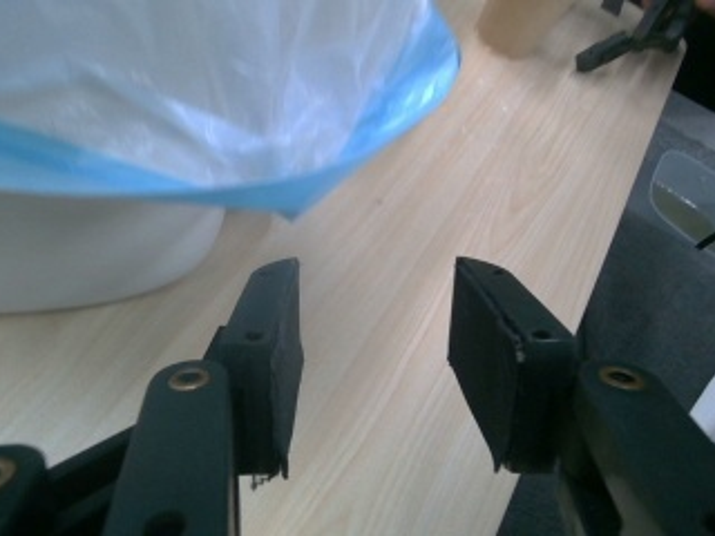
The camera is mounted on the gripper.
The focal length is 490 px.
**Question:** Point (517, 420): less than 0.12 meters from camera? Answer yes or no.
**Answer:** Yes

**Question:** Please report how much more distance separates the camera from point (68, 88) than from point (660, 425).
**Answer:** Around 0.034 meters

**Question:** Quick one: depth of point (235, 144)?
**Answer:** Around 0.111 meters

